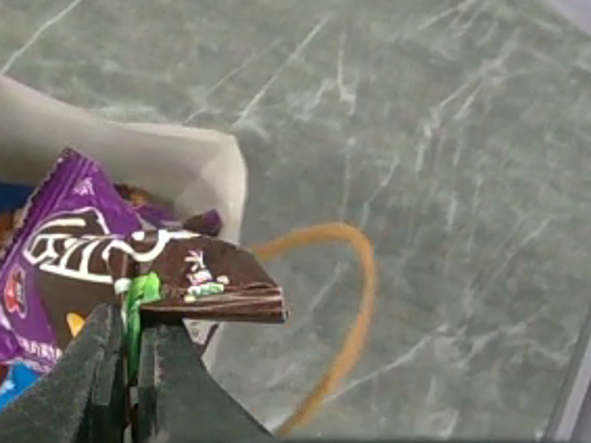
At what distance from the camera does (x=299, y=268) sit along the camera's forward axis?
489mm

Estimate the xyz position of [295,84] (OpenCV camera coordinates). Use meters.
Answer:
(-0.001, -0.084, 0.514)

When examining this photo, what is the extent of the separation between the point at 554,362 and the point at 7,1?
1.310ft

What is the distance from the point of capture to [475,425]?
510 mm

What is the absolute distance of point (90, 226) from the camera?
17.5 cm

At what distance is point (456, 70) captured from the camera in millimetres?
560

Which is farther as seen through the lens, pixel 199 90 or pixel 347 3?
pixel 347 3

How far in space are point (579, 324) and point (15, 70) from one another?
1.258 feet

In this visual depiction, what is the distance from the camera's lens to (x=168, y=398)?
3.81 inches

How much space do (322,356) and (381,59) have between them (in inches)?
7.66

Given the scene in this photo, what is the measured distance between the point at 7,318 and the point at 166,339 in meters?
0.082

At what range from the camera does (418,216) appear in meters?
0.526

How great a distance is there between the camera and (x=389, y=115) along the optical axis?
53.4cm

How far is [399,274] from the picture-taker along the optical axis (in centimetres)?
51.3

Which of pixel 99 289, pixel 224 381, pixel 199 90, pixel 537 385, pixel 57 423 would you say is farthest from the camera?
pixel 537 385

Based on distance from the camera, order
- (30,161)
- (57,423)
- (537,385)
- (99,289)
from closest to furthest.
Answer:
(57,423), (99,289), (30,161), (537,385)

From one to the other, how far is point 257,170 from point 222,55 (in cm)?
7.4

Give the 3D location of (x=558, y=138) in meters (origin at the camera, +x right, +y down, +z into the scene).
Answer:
(0.173, -0.055, 0.578)

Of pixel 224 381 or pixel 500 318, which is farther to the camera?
pixel 500 318

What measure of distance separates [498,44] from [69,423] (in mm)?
533

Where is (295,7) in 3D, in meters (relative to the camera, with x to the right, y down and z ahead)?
(-0.001, -0.135, 0.525)

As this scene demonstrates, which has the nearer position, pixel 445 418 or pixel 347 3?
pixel 445 418

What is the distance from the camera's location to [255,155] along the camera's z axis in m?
0.494
